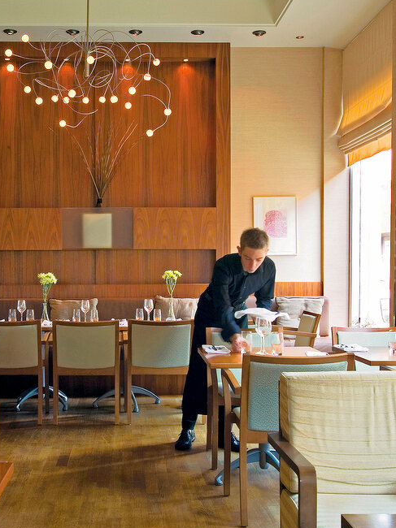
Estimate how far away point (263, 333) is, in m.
3.600
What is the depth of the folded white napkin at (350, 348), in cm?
408.2
